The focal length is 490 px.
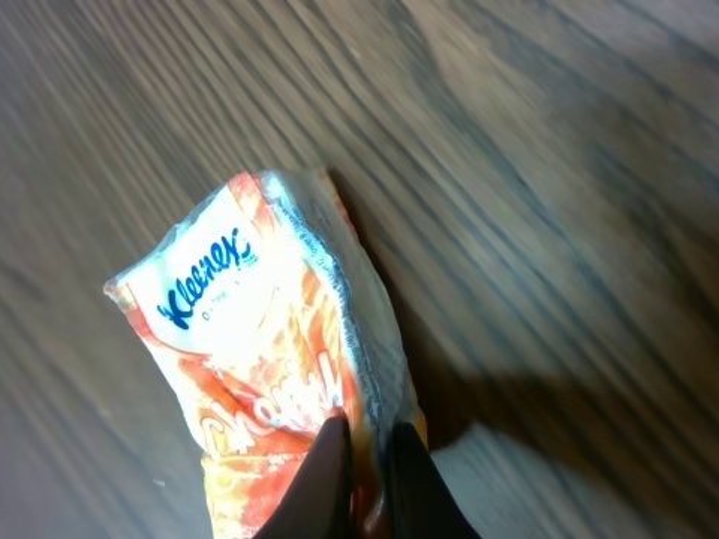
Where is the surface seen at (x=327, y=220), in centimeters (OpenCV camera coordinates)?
(-0.7, -1.0, 10.2)

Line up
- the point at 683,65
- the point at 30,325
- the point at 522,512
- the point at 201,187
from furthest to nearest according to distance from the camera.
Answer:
1. the point at 30,325
2. the point at 201,187
3. the point at 522,512
4. the point at 683,65

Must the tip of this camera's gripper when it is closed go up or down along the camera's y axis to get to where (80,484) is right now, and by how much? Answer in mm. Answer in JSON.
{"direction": "down", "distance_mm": 47}

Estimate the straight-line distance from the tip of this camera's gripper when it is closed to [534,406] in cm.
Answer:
3.3

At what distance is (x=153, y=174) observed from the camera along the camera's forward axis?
0.479 feet

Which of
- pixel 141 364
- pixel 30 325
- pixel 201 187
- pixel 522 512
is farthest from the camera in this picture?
pixel 30 325

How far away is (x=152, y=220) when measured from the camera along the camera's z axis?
14.9 cm

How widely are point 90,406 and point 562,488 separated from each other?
0.522 ft

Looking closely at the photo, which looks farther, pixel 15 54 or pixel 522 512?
pixel 15 54

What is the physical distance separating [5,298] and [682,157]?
23.1 centimetres

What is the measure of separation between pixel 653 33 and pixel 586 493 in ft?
0.284

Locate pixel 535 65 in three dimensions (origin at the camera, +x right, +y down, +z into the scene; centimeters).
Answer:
(3.4, -3.9, 9.1)

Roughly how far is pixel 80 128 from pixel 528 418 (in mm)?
160

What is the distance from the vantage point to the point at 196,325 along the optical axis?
0.340 ft

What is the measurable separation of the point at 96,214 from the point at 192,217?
8.0 cm

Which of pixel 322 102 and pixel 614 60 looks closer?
pixel 614 60

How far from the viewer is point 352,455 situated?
81 mm

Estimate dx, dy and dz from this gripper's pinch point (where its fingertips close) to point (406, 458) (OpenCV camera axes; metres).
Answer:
(0.004, -0.005, -0.020)

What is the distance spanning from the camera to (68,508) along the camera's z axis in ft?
0.633

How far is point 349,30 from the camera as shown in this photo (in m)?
0.109

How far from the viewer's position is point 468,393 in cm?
10.5

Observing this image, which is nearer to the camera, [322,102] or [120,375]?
[322,102]

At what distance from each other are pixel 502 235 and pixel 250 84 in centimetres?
7.5

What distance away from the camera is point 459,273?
0.338 ft

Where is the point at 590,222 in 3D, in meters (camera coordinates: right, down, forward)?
(0.043, -0.009, 0.089)

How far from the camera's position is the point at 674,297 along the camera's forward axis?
84 mm

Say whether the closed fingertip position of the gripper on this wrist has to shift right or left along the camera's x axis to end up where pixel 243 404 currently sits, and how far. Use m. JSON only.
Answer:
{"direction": "left", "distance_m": 0.028}
